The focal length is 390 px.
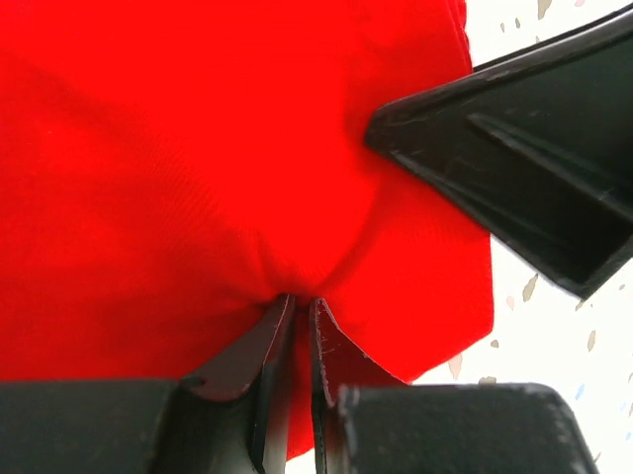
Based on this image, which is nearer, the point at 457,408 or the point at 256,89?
the point at 457,408

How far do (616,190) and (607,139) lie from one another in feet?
0.040

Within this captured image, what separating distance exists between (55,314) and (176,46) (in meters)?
0.083

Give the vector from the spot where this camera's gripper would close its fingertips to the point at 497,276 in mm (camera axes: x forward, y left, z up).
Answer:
(81, -112, 3)

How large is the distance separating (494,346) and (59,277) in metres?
0.234

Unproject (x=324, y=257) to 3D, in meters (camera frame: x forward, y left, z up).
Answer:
(0.139, -0.001, -0.006)

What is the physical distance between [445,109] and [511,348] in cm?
20.4

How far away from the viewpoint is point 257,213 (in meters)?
0.127

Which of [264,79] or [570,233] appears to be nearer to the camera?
[570,233]

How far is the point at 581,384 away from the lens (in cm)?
31.6

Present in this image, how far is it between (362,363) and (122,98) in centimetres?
9.4

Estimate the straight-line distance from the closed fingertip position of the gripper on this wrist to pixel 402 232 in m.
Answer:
0.048

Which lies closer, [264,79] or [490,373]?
[264,79]

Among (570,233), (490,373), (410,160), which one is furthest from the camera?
(490,373)

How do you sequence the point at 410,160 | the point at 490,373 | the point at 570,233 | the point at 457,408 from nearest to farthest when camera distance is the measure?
the point at 457,408 < the point at 570,233 < the point at 410,160 < the point at 490,373

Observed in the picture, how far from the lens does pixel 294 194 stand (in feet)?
0.435

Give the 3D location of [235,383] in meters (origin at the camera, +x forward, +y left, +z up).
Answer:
(0.071, 0.016, -0.027)

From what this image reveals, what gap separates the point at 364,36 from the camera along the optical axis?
13.4 cm

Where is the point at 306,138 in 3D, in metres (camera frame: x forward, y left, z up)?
(0.132, 0.006, 0.035)

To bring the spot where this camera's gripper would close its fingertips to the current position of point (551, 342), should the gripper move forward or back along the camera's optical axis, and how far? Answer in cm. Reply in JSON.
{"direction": "forward", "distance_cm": 13.0}

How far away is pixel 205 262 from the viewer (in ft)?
0.397

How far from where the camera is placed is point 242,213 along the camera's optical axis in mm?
124

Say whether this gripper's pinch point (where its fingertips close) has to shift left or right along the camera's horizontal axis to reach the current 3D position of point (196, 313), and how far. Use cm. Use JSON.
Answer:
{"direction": "left", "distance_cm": 3.3}

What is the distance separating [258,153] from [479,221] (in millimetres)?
71

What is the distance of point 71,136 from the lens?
0.104 meters

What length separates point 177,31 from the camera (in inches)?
4.20

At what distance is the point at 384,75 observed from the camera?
13.8 cm
